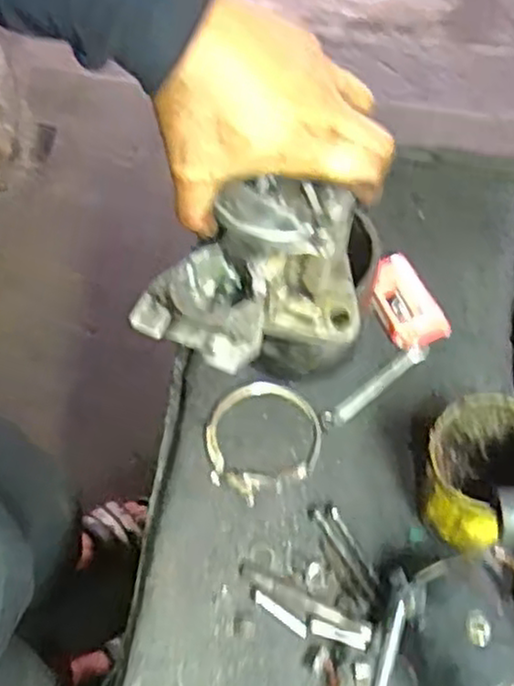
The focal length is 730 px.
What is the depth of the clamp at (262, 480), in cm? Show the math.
Endpoints: (251, 382), (251, 505)
True size ≈ 9.5 cm
Size in pixels = 505 - 382 = 123 px
Distance from the camera = focal length * true size / size in pixels = 730 * 9.5 / 123 = 56.4 cm
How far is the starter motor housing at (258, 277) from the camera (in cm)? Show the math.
Endpoints: (129, 313), (361, 313)
True size ≈ 13.9 cm
Size in pixels = 361 - 129 = 232 px
Distance from the camera = focal length * true size / size in pixels = 730 * 13.9 / 232 = 43.7 cm
